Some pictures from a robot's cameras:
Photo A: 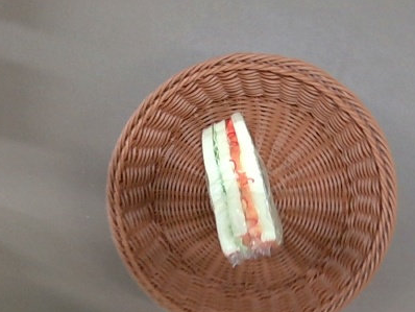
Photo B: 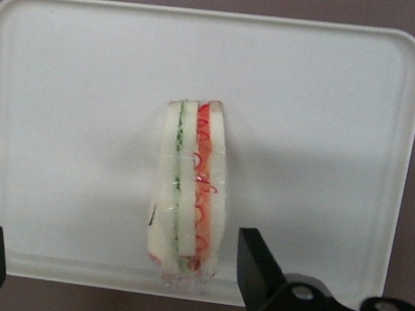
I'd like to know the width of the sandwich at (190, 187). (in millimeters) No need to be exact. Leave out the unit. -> 55
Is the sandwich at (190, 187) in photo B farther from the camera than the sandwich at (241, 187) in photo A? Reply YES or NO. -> NO
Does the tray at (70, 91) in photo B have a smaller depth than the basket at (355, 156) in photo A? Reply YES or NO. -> YES
